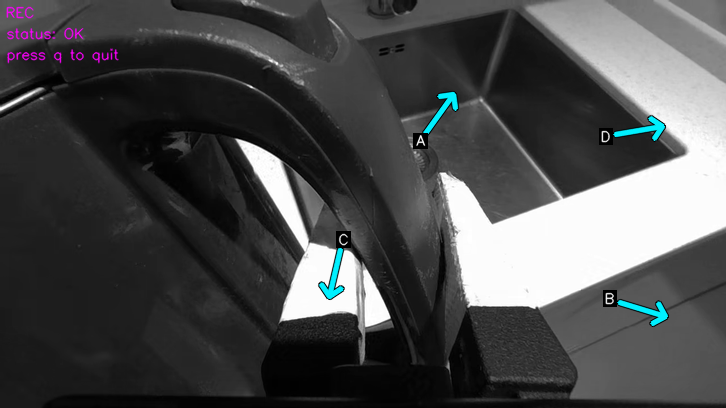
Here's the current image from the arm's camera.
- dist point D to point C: 62 cm
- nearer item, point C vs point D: point C
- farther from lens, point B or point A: point A
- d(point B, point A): 57 cm
